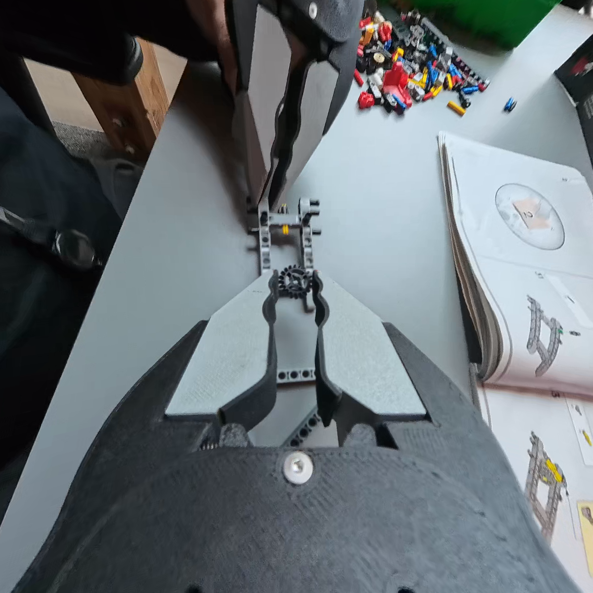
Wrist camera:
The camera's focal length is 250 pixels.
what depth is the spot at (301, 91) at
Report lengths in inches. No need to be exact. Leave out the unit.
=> 6
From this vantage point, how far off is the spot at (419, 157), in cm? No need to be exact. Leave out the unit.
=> 26
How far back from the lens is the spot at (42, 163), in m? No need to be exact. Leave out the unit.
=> 0.19
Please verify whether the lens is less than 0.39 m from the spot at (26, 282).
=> yes
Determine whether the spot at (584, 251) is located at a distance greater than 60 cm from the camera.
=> no
